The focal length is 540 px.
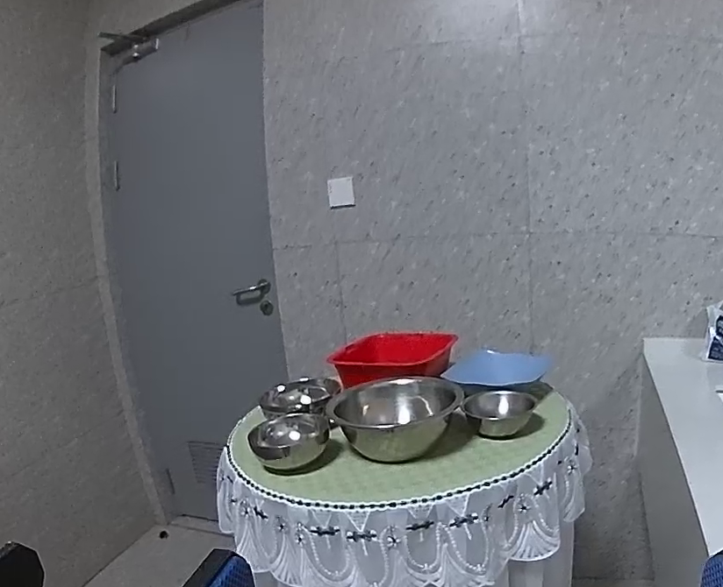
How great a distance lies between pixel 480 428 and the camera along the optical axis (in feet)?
2.72

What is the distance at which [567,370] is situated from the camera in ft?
5.39

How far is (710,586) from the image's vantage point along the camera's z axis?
84 mm

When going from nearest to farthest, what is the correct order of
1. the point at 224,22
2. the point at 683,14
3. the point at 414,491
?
the point at 414,491
the point at 683,14
the point at 224,22

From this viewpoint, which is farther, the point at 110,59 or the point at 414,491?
the point at 110,59

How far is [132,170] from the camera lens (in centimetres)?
223.4

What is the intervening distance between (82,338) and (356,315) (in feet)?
4.28

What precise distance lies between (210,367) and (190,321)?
8.06 inches

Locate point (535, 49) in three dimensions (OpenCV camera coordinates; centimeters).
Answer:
(49.6, -78.7, 153.7)

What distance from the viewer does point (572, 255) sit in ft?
5.20

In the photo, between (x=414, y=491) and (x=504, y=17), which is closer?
(x=414, y=491)

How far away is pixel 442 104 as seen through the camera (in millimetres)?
1670

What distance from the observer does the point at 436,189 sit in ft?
5.64

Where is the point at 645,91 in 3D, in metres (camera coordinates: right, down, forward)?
(0.811, -0.655, 1.425)

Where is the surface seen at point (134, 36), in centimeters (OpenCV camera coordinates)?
(-105.5, -117.9, 212.1)

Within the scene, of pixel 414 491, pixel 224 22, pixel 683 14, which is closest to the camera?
pixel 414 491

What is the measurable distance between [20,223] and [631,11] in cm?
234.1

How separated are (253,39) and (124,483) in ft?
6.59

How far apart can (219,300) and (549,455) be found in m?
1.62

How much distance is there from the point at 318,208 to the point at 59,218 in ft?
4.00

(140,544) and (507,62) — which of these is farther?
(140,544)

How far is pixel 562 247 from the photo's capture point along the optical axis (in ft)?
5.24

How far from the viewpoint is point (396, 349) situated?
1219 mm
